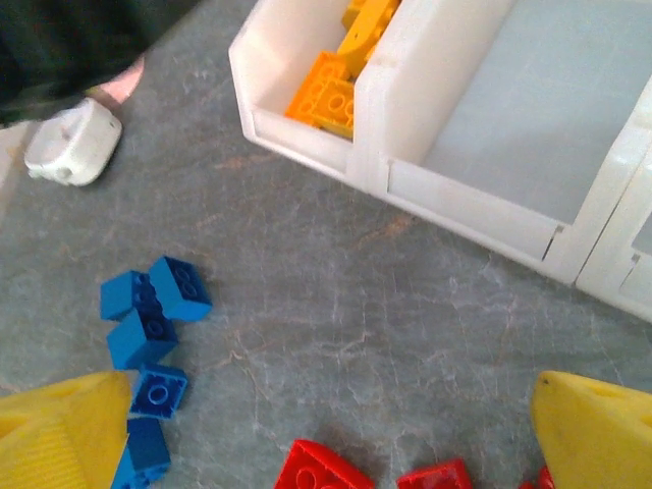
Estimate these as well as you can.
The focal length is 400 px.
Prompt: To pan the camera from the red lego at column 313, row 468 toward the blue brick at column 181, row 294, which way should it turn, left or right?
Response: left

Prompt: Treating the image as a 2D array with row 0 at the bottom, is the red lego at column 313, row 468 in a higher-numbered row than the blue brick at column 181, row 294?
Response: no

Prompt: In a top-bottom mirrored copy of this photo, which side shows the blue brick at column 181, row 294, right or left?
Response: left

